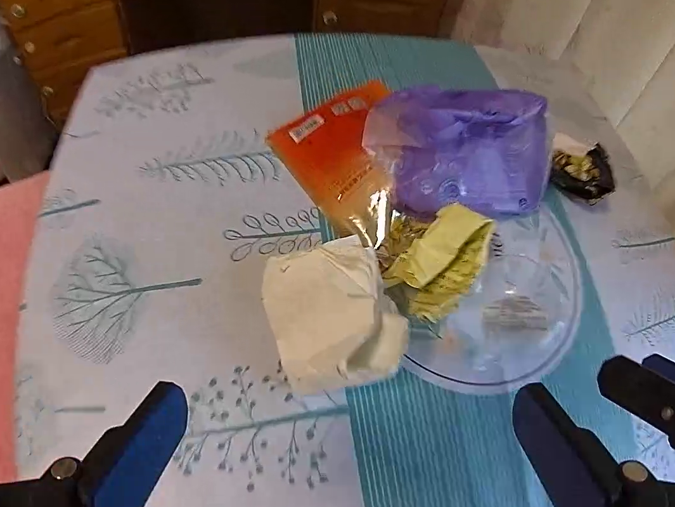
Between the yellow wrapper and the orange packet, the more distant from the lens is the orange packet.
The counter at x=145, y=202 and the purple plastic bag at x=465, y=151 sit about twenty-five centimetres from each other.
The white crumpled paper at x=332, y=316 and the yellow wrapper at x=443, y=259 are nine centimetres apart.
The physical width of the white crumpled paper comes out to seven centimetres.
